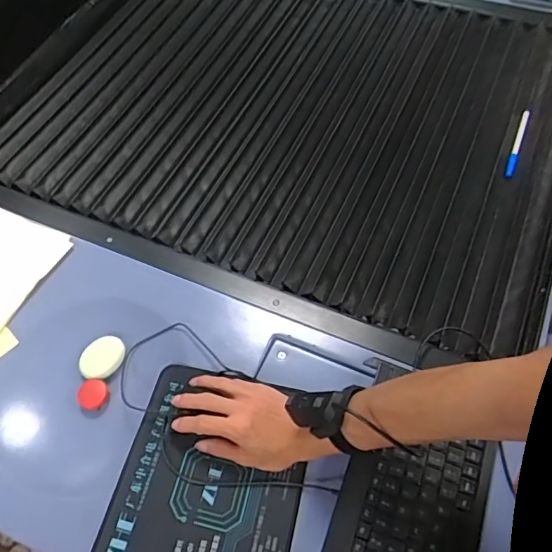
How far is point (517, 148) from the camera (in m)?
0.821
